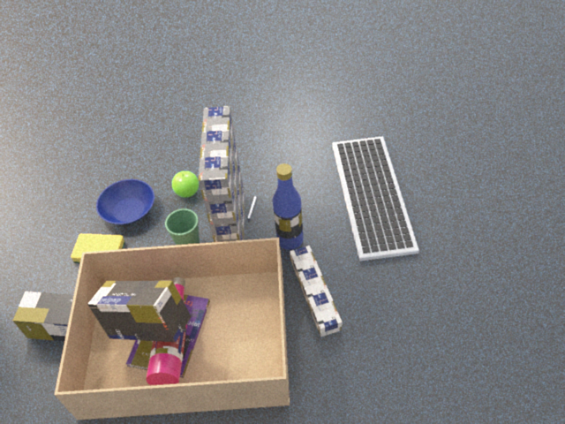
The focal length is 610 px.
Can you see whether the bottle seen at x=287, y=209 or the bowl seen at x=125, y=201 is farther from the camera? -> The bowl
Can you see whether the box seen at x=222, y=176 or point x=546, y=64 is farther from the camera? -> Point x=546, y=64
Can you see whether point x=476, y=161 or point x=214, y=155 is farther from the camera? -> Point x=476, y=161
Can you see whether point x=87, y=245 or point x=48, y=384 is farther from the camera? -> Point x=87, y=245
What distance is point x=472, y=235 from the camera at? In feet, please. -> ~4 feet
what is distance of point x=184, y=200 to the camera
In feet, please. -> ~5 feet
